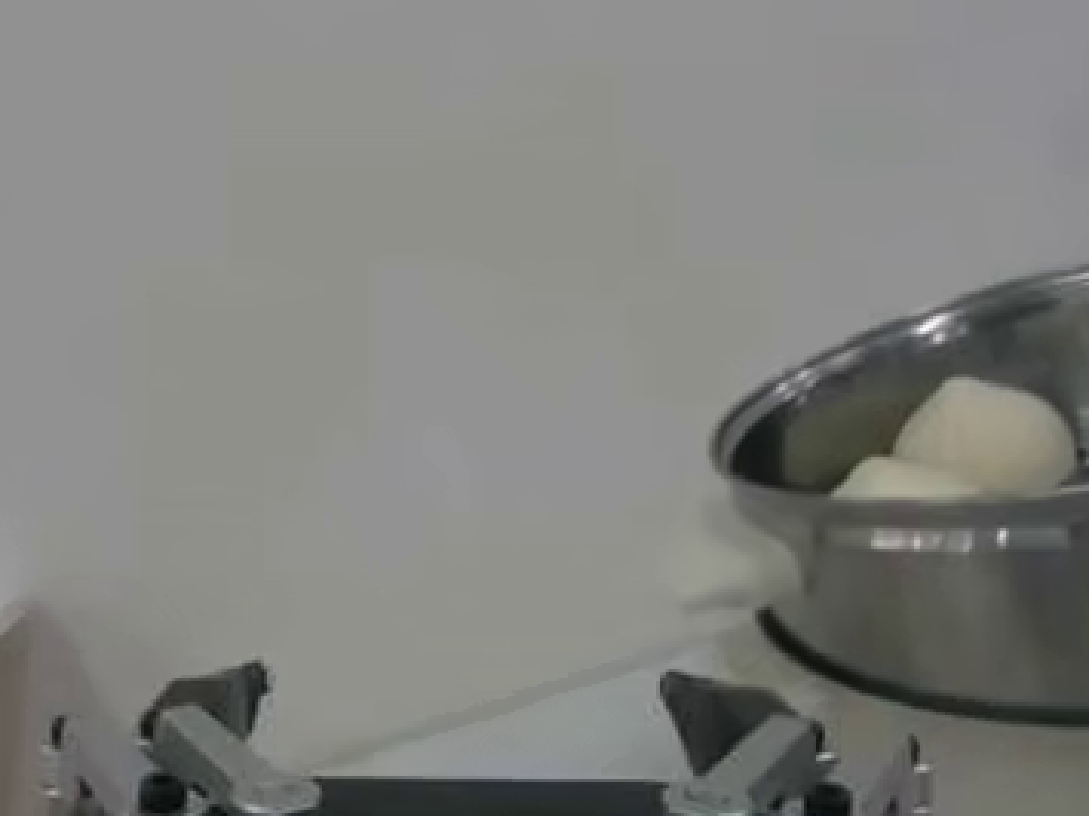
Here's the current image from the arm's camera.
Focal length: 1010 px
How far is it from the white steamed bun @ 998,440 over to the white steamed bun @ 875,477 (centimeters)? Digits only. 8.2
